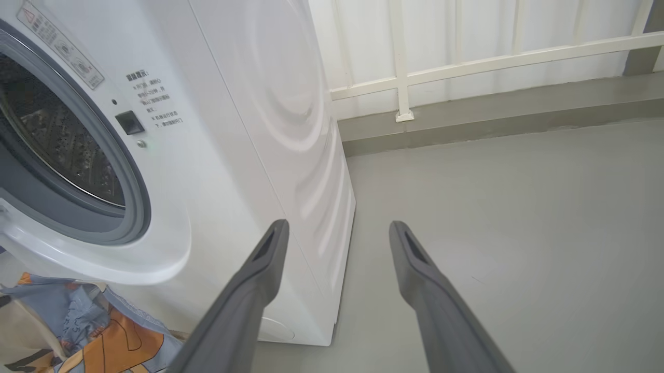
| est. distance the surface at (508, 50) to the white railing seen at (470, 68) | 14.2 cm |
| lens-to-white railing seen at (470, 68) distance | 86.8 cm |
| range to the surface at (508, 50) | 85.6 cm |
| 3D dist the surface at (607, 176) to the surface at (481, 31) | 57.4 cm |
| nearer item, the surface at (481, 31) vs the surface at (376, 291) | the surface at (376, 291) |
